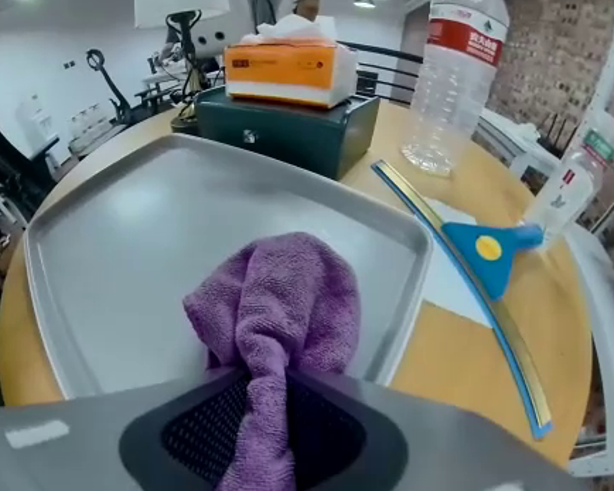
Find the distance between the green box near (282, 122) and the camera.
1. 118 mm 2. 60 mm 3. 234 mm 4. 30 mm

3. 234 mm

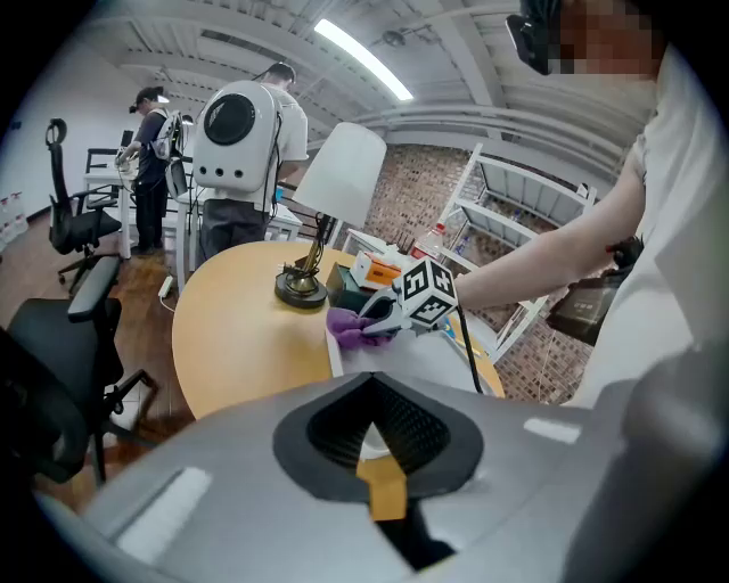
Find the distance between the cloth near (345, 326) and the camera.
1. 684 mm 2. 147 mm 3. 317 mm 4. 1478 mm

3. 317 mm

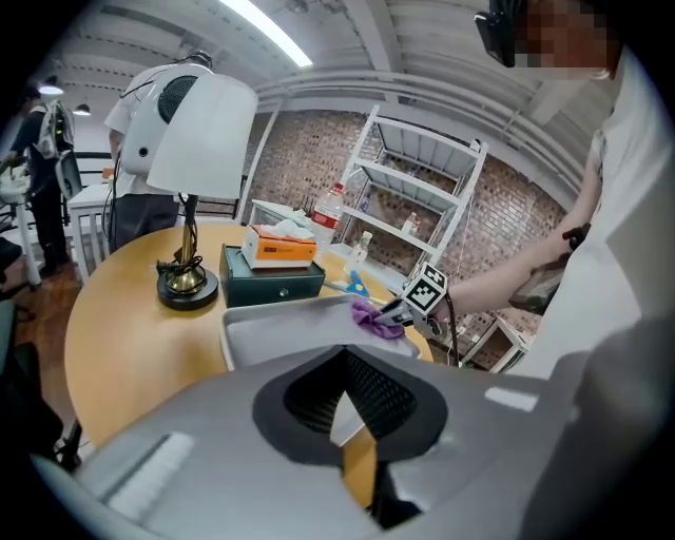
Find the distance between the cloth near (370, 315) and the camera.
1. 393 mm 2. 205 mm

1. 393 mm

